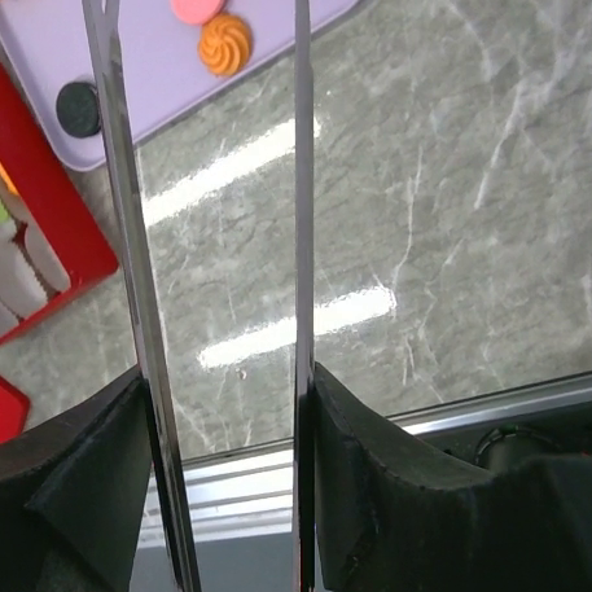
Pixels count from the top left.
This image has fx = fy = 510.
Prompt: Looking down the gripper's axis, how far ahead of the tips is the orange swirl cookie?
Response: ~11.8 inches

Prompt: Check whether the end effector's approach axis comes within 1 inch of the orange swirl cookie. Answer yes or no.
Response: no

